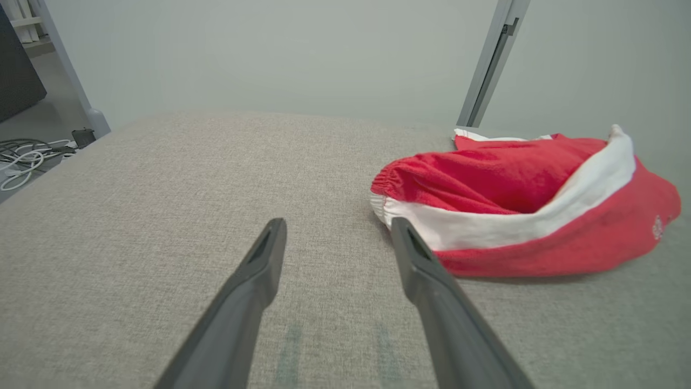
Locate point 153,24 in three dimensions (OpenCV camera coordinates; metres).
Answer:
(-0.376, -0.327, 0.514)

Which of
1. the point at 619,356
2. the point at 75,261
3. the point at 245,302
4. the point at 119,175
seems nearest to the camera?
the point at 245,302

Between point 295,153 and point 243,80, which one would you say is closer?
point 295,153

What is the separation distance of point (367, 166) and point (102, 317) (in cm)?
22.6

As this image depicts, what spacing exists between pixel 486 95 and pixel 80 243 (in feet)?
2.409

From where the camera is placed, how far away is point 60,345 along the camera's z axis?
132 mm

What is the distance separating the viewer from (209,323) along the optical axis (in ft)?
0.203

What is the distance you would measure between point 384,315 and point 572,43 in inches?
28.20

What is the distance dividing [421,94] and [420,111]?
0.133 ft

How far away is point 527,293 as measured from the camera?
16.7 cm

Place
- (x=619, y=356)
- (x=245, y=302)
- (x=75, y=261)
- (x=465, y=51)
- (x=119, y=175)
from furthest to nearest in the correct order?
(x=465, y=51) > (x=119, y=175) > (x=75, y=261) > (x=619, y=356) > (x=245, y=302)

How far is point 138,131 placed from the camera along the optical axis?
336 mm

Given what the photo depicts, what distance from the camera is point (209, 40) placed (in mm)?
537

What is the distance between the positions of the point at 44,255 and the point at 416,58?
0.628 metres

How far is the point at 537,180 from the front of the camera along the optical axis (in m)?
0.164

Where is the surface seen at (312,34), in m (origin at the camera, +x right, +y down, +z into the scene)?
(-0.060, -0.310, 0.536)

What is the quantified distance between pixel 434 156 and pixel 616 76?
729 mm

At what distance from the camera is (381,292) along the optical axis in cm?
16.4

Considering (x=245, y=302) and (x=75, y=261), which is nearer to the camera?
(x=245, y=302)

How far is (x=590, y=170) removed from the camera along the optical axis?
0.156 metres

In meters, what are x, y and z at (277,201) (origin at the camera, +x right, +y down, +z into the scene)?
(-0.054, 0.012, 0.223)

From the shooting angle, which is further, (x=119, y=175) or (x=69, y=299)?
(x=119, y=175)

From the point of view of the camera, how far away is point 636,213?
6.34 inches
